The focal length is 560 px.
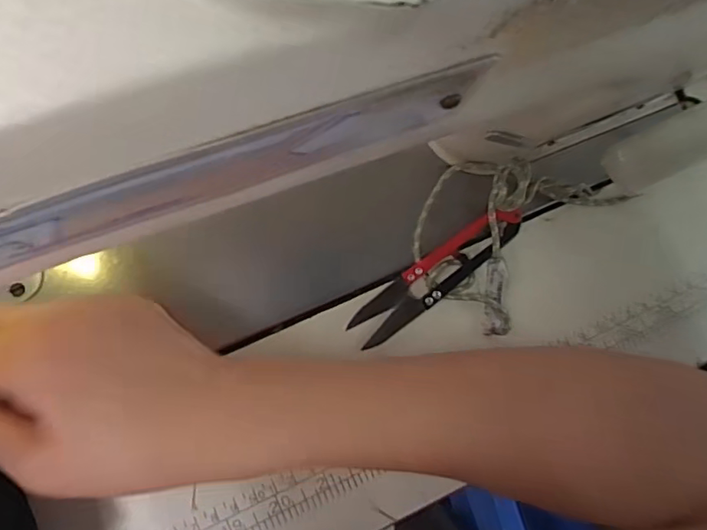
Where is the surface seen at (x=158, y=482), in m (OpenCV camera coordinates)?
(-0.074, 0.082, 0.212)

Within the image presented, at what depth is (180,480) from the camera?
0.701 feet

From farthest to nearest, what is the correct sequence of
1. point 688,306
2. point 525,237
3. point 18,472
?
point 525,237 > point 688,306 > point 18,472

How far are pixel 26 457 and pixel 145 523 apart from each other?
89 millimetres

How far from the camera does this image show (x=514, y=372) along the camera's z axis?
244 millimetres

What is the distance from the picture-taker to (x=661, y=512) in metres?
0.21

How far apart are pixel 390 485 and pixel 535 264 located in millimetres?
305

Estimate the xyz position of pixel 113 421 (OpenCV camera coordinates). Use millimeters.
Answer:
(-89, 58, 209)

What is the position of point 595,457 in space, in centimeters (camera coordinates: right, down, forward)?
(9.4, 7.5, 21.9)

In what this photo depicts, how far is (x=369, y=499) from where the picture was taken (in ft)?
0.92

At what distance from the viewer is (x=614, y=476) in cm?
21.7

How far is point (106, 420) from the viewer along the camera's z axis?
208 mm

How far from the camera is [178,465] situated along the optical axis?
0.698 feet

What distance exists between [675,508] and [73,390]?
22.9 cm

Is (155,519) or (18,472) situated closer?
(18,472)

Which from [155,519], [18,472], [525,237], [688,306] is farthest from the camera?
[525,237]

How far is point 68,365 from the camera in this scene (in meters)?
0.20

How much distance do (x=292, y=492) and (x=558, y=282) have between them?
30.8 cm

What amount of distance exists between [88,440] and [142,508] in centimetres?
8.4

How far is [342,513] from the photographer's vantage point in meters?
0.28

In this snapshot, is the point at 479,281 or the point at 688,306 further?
the point at 688,306

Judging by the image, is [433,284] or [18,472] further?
[433,284]
